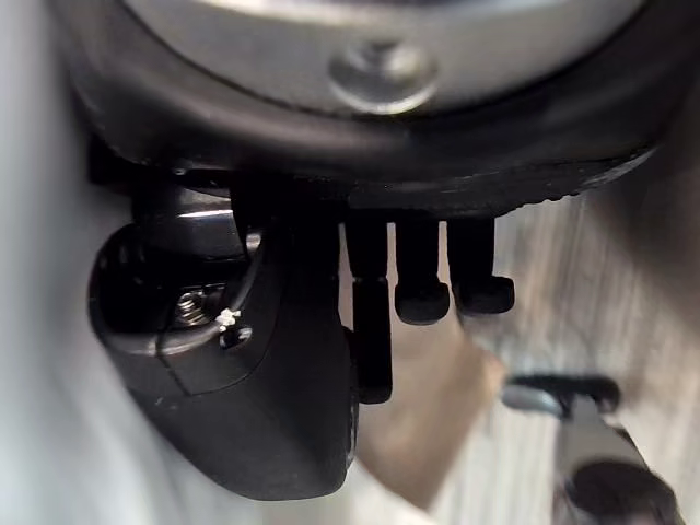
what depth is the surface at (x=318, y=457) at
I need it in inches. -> 3.1 in
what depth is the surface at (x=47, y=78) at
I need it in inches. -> 1.7 in
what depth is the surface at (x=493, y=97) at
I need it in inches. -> 1.9 in
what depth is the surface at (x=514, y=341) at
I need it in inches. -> 24.9 in
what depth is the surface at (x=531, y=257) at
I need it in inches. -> 23.6 in
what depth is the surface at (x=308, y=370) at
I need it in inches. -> 2.8 in
